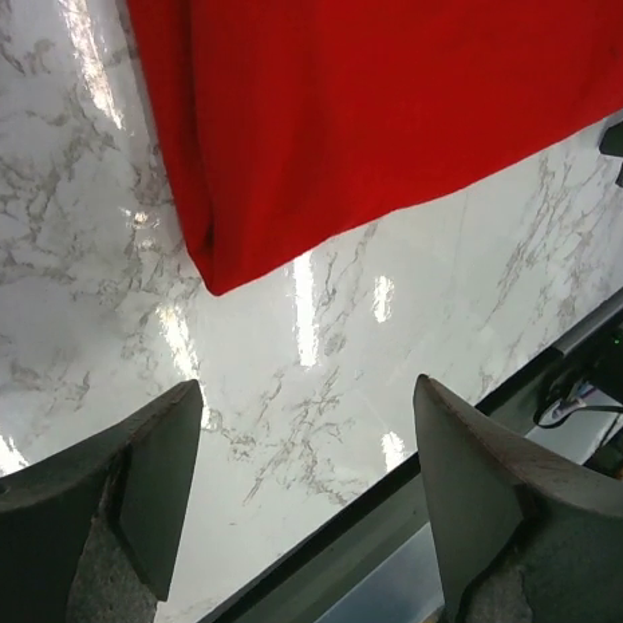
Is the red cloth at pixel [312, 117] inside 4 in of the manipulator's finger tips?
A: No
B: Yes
B

